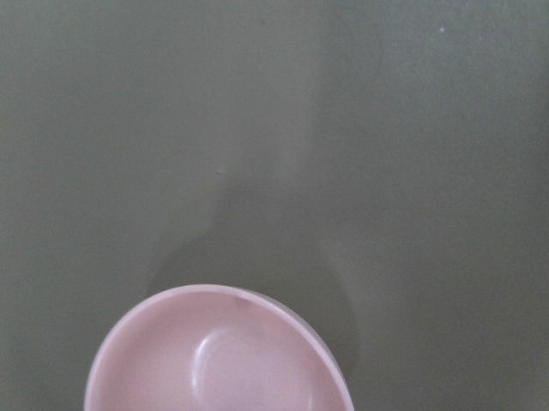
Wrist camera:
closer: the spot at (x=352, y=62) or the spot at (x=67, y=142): the spot at (x=352, y=62)
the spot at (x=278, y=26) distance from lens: 22.7 centimetres
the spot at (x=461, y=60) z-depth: 20.2 centimetres
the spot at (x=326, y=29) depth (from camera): 22.0 centimetres
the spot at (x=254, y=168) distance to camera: 22.9 centimetres
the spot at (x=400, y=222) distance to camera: 20.8 centimetres
